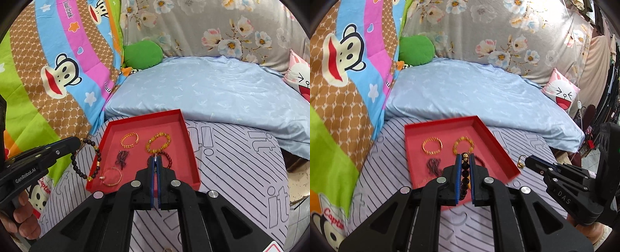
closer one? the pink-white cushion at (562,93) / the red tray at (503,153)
Closer: the red tray

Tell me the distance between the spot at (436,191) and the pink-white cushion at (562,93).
I get 127.6 cm.

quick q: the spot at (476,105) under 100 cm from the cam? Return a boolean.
True

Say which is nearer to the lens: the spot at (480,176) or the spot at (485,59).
It's the spot at (480,176).

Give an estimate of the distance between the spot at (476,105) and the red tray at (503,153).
Roughly 24.2 cm in a straight line.

